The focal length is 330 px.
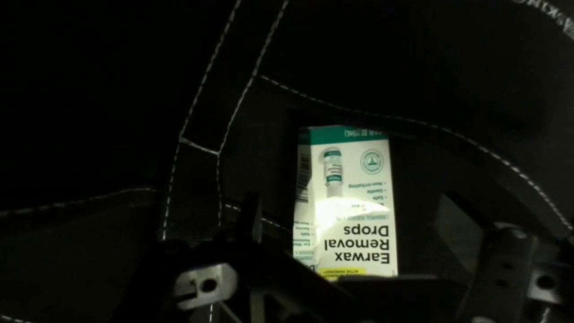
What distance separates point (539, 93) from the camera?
0.17m

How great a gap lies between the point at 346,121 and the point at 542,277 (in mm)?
112

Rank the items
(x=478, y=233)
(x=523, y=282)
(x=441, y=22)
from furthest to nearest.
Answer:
(x=441, y=22) > (x=478, y=233) > (x=523, y=282)

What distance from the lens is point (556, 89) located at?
0.17m

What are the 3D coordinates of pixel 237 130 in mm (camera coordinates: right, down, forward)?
(-30, -20, 193)

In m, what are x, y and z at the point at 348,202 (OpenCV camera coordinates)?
(0.034, 0.023, 0.190)

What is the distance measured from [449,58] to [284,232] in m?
0.13

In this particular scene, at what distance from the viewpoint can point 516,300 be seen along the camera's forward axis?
0.259ft

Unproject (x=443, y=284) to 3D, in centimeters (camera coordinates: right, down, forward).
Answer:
(4.3, 3.4, 9.3)

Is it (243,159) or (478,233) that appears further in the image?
(243,159)

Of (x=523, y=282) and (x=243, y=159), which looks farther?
(x=243, y=159)

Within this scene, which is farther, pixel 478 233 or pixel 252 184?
pixel 252 184

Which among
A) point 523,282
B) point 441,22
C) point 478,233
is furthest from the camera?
point 441,22

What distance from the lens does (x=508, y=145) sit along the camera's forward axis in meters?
0.16

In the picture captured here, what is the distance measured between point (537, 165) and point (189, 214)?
7.07 inches

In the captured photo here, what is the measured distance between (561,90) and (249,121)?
16.6 cm

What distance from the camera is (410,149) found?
0.632 ft

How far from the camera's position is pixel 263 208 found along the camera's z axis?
0.20 meters

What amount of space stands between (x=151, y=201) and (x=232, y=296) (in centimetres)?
8.3

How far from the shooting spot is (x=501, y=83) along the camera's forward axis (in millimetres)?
172

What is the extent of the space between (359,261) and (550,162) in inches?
4.37

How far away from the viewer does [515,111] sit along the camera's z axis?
171 mm

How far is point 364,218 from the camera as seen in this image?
19.0 centimetres
